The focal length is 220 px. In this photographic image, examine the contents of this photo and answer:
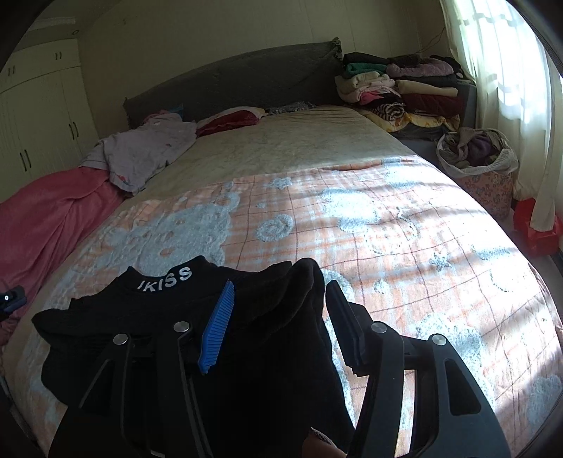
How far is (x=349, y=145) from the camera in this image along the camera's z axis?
62.2 cm

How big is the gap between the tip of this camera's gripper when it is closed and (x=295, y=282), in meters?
0.045

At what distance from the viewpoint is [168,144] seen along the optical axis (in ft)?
3.496

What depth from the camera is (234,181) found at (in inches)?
20.22

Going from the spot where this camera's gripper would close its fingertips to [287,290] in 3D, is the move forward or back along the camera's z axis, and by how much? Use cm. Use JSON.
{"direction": "forward", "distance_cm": 4.4}

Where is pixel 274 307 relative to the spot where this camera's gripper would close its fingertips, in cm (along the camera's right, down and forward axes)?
(-0.5, 2.6, 4.3)

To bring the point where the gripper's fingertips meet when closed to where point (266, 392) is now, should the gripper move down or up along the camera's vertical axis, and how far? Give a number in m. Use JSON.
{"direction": "down", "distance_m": 0.090}

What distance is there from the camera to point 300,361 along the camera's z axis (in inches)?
5.82

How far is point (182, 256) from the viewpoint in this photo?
330 mm

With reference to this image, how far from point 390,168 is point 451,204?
18.3cm

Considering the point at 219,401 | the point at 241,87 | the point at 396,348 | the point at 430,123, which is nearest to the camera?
the point at 396,348

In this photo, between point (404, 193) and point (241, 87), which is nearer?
point (404, 193)

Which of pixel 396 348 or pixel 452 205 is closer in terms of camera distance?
pixel 396 348

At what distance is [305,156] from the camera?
1.950 feet

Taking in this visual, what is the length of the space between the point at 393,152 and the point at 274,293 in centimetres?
56.2

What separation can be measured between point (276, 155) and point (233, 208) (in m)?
0.310

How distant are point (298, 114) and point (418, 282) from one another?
1.322 meters

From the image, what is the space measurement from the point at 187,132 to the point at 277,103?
78.3 centimetres

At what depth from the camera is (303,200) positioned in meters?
0.401

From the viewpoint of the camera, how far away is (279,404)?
12.3cm

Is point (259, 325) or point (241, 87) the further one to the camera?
point (241, 87)

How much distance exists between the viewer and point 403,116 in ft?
3.462

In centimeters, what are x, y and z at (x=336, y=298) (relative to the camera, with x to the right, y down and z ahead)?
(2.7, 3.2, 9.8)

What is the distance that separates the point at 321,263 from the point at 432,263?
0.149 m

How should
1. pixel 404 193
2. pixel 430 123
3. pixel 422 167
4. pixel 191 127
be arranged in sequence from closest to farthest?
1. pixel 404 193
2. pixel 422 167
3. pixel 430 123
4. pixel 191 127

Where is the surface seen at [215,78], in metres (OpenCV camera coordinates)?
(-0.558, -1.334, 1.487)

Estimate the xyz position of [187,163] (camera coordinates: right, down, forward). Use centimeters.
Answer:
(-38.9, -28.3, 81.8)
